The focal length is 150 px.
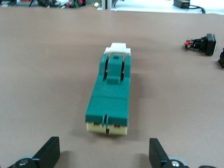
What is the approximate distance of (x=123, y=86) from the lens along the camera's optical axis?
187mm

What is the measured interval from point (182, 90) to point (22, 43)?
36.4 cm

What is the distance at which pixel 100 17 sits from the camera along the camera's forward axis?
58.0cm

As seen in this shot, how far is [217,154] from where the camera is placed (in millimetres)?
150

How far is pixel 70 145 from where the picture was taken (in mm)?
156

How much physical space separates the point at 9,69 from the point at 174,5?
0.89m

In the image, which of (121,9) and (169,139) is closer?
(169,139)

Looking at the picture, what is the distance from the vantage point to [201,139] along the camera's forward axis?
16.3 centimetres

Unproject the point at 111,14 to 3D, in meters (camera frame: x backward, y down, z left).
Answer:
(-0.612, -0.274, 0.002)

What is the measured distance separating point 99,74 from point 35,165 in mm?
126

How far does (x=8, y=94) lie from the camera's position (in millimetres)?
219

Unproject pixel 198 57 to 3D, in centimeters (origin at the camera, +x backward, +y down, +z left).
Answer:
(-32.5, -5.6, -18.5)

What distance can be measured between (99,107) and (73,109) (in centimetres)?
5.4

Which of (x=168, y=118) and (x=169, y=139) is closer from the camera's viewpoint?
(x=169, y=139)

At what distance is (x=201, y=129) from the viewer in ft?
0.57

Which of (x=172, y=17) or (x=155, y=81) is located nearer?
(x=155, y=81)

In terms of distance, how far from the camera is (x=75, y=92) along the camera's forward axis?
0.23 m

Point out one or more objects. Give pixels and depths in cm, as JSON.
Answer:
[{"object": "load switch", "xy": [110, 98], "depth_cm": 17.0}]
